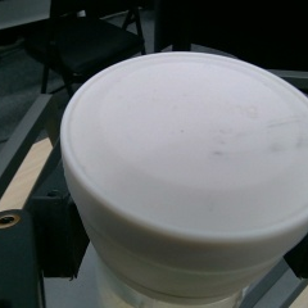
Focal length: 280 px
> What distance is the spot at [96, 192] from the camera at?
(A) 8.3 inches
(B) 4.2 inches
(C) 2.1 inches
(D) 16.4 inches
C
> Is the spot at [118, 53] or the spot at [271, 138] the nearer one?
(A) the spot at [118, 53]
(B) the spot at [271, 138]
B
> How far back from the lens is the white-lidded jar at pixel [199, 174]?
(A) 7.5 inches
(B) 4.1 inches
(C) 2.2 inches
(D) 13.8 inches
C
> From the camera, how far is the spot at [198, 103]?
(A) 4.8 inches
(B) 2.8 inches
B
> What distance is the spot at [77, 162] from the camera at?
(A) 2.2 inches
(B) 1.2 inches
A
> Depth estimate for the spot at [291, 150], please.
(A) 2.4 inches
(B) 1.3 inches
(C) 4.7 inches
A
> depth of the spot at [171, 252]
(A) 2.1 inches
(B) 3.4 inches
A
